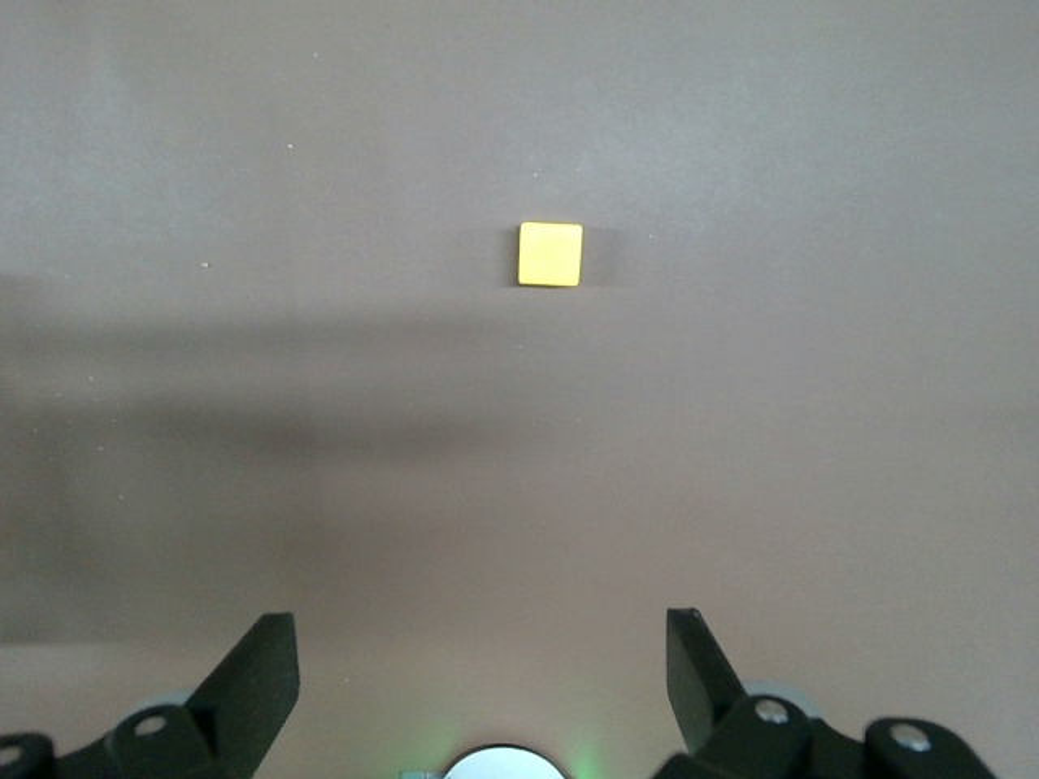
Operator: Can you tell how far the block is from the camera? Report lengths in centimetres.
Robot: 52.7 cm.
Operator: How much is the width of the block? Report lengths in centimetres.
Robot: Around 5.0 cm across.
